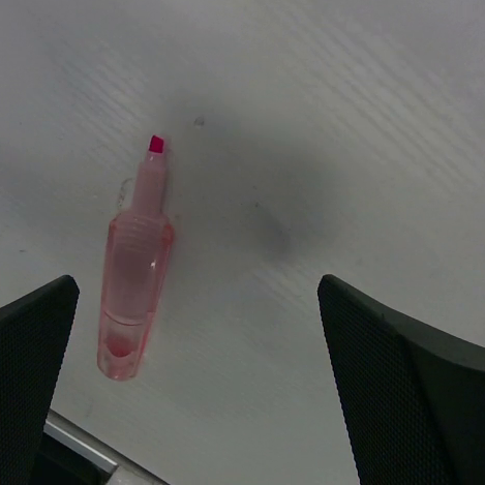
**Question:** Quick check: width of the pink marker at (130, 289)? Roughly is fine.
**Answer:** 3 cm

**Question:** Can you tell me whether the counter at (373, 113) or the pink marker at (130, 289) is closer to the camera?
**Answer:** The counter

